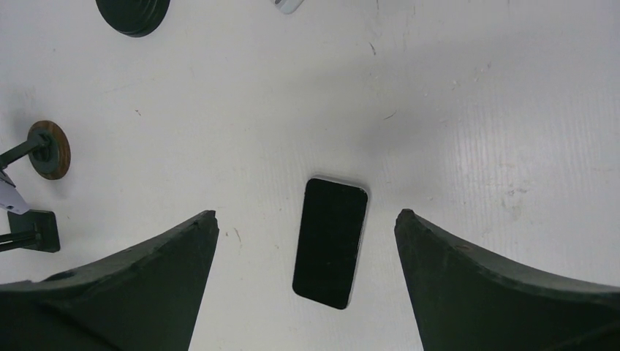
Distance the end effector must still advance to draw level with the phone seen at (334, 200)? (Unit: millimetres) about 115 mm
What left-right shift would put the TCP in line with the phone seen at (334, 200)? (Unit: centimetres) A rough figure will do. 3 cm to the right
